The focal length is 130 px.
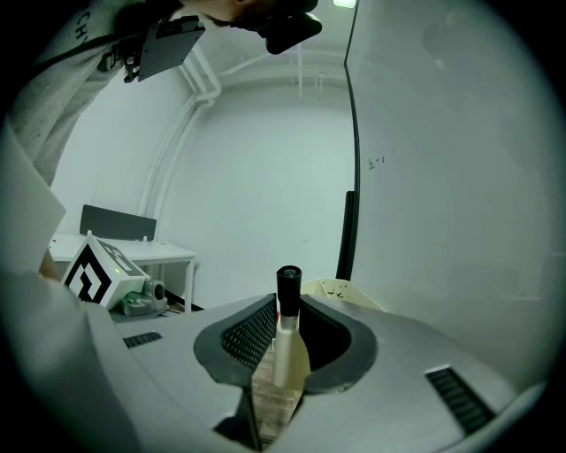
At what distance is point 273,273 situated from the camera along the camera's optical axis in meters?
1.321

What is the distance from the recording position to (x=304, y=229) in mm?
1338

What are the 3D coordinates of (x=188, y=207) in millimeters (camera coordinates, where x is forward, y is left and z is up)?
(1547, 1246, 238)

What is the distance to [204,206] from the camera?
1517mm

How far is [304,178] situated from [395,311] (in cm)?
144.4

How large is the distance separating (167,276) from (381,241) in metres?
2.263

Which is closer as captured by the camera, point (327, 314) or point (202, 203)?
point (327, 314)

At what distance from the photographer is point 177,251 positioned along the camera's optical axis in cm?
122.6

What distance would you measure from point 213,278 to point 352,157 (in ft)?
7.038

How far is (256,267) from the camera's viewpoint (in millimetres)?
1353

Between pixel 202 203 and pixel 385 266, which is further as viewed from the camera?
pixel 202 203

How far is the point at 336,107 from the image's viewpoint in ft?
4.895

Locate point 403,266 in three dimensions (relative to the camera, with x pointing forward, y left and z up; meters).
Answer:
(0.101, -0.117, -0.040)

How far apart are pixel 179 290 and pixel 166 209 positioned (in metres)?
1.139

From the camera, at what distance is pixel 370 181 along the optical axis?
185 mm

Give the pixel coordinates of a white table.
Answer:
[132, 249]

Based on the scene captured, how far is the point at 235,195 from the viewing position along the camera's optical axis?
147.7cm

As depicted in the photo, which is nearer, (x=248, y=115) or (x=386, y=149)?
(x=386, y=149)
